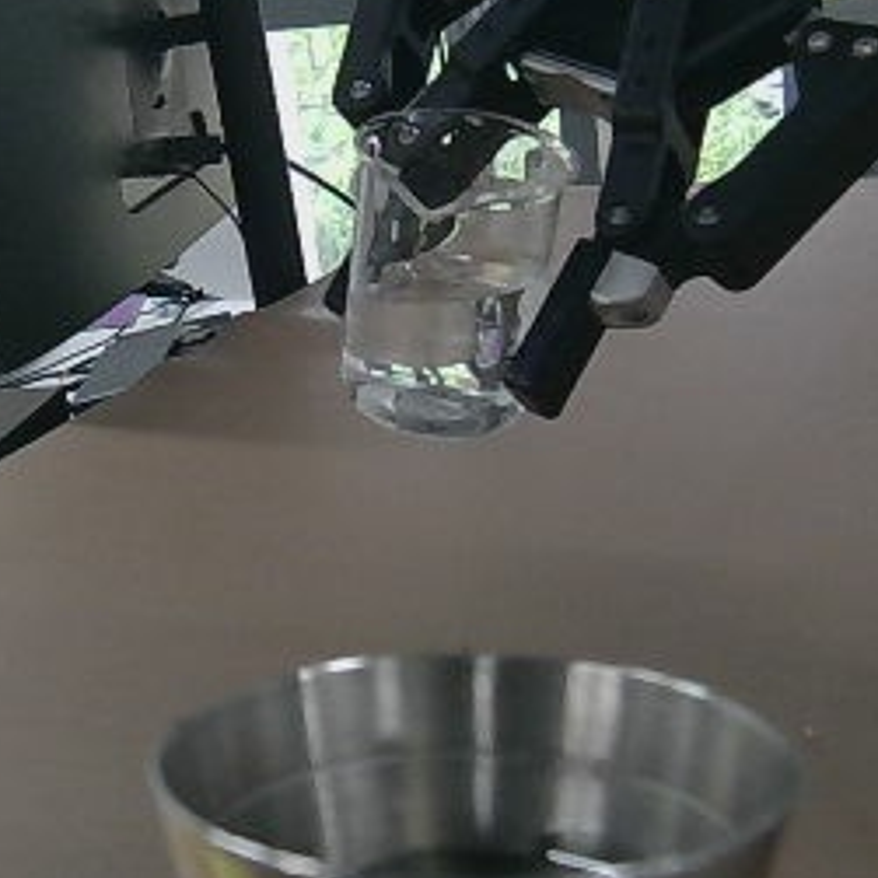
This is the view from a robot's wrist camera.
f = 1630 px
[request] If the cup near (456, 187) were moved to exactly where the jigger near (487, 855) is, would it look smaller in the photo?
[reply] no
[request] If a second camera were placed far out along the first camera's view direction, facing back at it, which object would it see as closer, the jigger near (487, 855) or the cup near (456, 187)?
[reply] the cup
